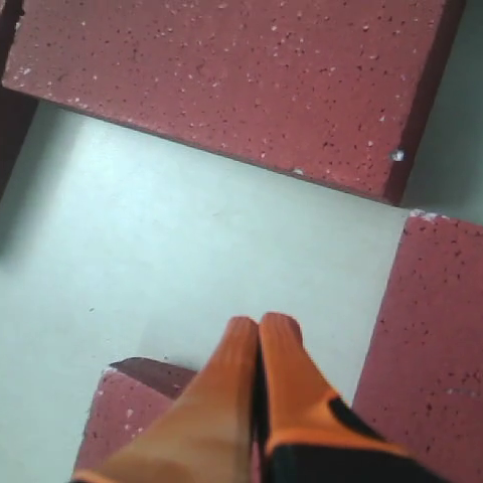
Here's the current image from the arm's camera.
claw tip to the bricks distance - 6.2 in
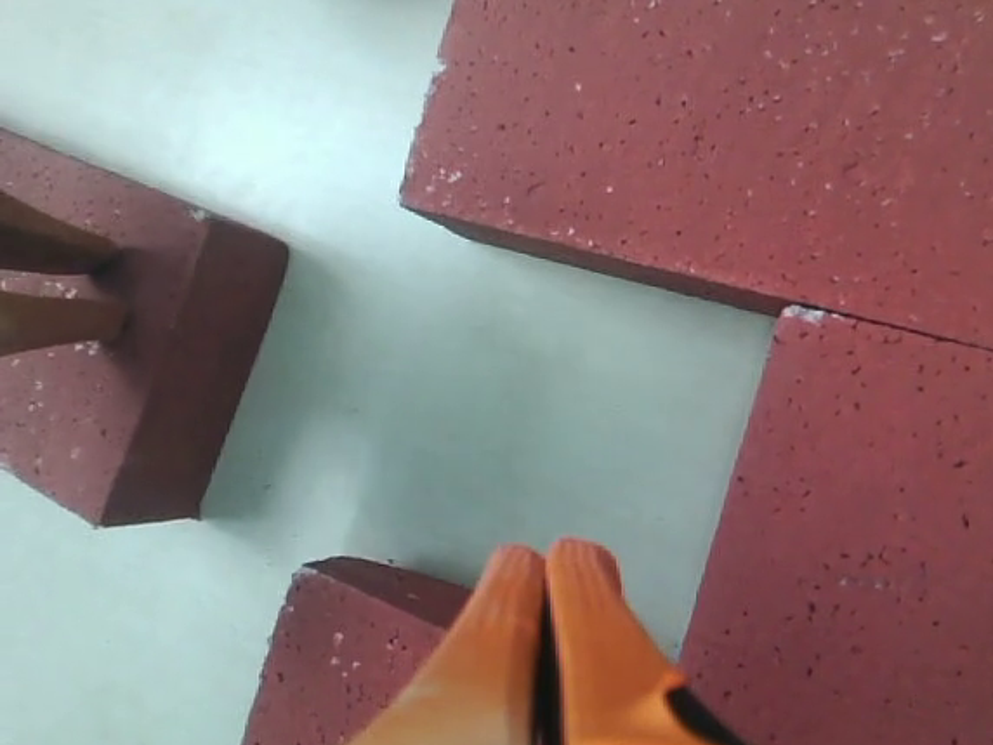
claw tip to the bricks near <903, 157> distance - 6.4 in
